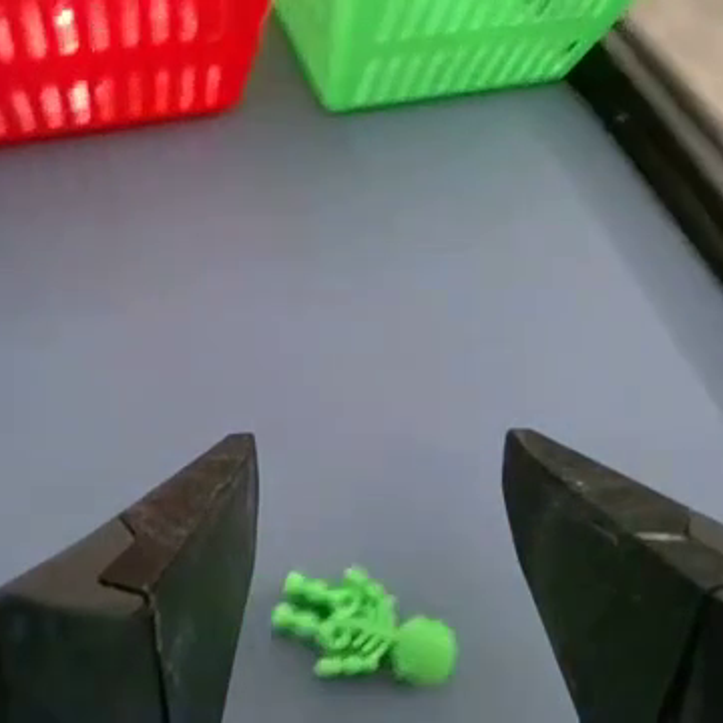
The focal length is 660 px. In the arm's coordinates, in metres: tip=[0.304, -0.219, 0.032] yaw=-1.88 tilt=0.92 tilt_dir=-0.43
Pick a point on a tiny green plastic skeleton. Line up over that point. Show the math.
Tiny green plastic skeleton: at (340, 615)
Spot straight below the gripper: (338, 536)
Offset right in the picture ≈ -0.002 m
Offset up in the picture ≈ -0.017 m
Picture right, in the arm's axes = (cos(yaw), sin(yaw)) = (cos(-1.88), sin(-1.88)) = (-0.304, -0.953)
Picture up, in the arm's axes = (-sin(yaw), cos(yaw)) = (0.953, -0.304)
Move = offset right × picture right + offset up × picture up = -0.002 × (-0.304, -0.953) + (-0.017) × (0.953, -0.304) = (-0.016, 0.007) m
Goal = tip + move = (0.304, -0.219) + (-0.016, 0.007) = (0.288, -0.212) m
Length of the move = √((-0.016)² + 0.007²) = 0.017 m
Lined up before the move (within 0.02 m)? 0.017 < 0.02, so yes
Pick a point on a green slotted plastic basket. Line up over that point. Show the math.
Green slotted plastic basket: at (392, 51)
Spot straight below the gripper: (338, 536)
Offset right in the picture ≈ 0.010 m
Offset up in the picture ≈ 0.123 m
Picture right, in the arm's axes = (cos(yaw), sin(yaw)) = (cos(-1.88), sin(-1.88)) = (-0.304, -0.953)
Picture up, in the arm's axes = (-sin(yaw), cos(yaw)) = (0.953, -0.304)
Move = offset right × picture right + offset up × picture up = 0.010 × (-0.304, -0.953) + 0.123 × (0.953, -0.304) = (0.114, -0.047) m
Goal = tip + move = (0.304, -0.219) + (0.114, -0.047) = (0.418, -0.266) m
Length of the move = √(0.114² + (-0.047)²) = 0.123 m
Lined up before the move (within 0.02 m)? 0.123 ≥ 0.02, so no
